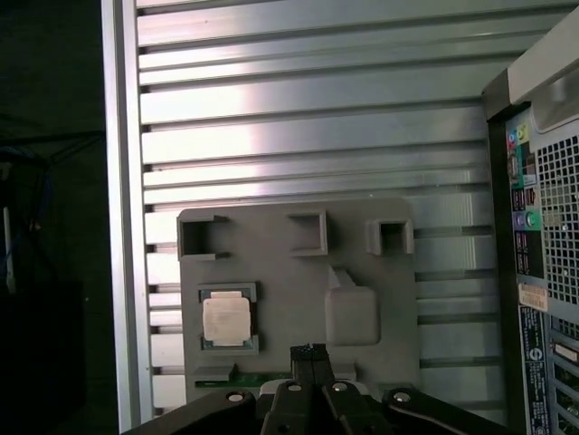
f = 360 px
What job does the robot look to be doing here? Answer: It looks like computer part assembly or disassembly using a grey fixture.
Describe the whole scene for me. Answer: A grey fixture plate with raised holders sits on a ribbed metal surface, and a square metallic part rests in one of the holders. A black gripper reaches in from the bottom edge. Part of a computer case with coloured ports and a mesh panel is at the right, and the area to the left is dark.
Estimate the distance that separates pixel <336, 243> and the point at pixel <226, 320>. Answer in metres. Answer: 0.122 m
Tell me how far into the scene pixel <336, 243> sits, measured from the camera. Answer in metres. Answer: 0.334 m
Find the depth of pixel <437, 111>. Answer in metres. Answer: 0.333 m
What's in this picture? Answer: A robot gripper over a grey fixture plate on a slatted metal worktop, with a desktop computer case at the right.
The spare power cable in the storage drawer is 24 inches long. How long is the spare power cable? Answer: 24 inches
